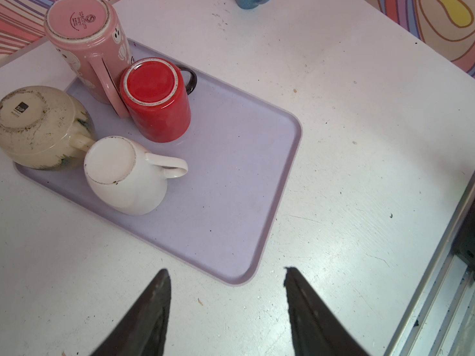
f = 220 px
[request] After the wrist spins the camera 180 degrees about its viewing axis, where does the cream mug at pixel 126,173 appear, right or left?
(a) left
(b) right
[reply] (b)
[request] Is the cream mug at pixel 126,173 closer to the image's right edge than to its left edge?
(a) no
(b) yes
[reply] (a)
